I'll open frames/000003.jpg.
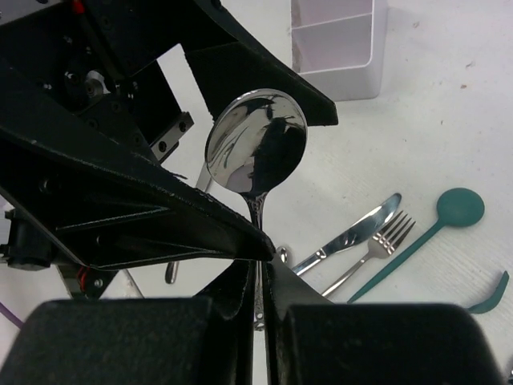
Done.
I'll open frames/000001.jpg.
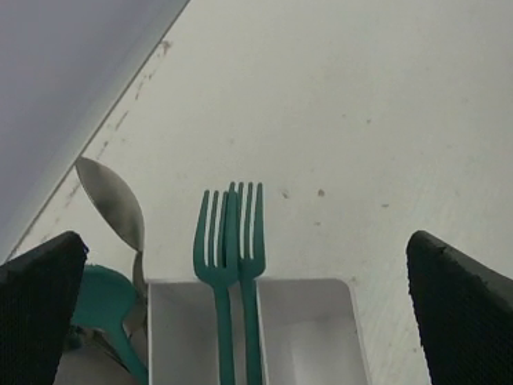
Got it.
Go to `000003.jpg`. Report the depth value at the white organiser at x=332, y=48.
Around 15.0 in
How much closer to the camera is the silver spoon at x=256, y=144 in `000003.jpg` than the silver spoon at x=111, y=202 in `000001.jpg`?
4.1 in
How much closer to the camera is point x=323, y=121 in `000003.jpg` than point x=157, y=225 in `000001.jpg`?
10.1 in
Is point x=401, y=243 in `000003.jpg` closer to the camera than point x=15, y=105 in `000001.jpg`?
Yes
